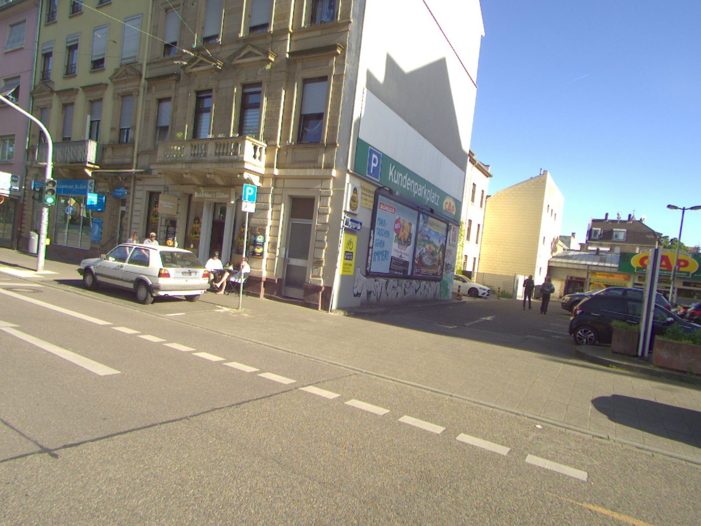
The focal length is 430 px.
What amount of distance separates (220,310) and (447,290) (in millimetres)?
13801

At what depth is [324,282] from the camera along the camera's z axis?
13.2 metres

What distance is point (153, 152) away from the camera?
17587mm

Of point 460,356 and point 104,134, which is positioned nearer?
point 460,356

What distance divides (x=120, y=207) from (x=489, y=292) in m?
23.5

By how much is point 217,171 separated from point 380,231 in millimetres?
5802

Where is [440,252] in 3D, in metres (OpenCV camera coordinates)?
(4.27, -0.47, 20.53)

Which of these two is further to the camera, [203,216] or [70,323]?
[203,216]

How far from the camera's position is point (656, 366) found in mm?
9112

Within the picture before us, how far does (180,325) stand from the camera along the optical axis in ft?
29.8

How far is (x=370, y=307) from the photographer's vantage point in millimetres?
14602

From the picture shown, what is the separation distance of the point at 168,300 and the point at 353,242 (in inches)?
222

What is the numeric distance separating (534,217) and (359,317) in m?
36.1

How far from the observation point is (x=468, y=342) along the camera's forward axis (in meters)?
10.5

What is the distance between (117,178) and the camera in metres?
18.7

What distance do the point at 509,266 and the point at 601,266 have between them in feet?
35.8

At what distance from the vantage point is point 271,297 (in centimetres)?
1406

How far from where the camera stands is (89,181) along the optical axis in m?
20.0

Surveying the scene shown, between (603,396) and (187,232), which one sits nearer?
(603,396)

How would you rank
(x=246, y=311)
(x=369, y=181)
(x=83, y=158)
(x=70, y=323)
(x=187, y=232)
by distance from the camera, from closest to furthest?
(x=70, y=323) → (x=246, y=311) → (x=369, y=181) → (x=187, y=232) → (x=83, y=158)

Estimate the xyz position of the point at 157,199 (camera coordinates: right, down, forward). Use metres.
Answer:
(-8.15, -2.57, 18.38)

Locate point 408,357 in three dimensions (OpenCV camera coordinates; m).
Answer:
(1.11, 1.75, 8.24)

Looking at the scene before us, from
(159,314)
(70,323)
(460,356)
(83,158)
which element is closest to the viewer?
(70,323)
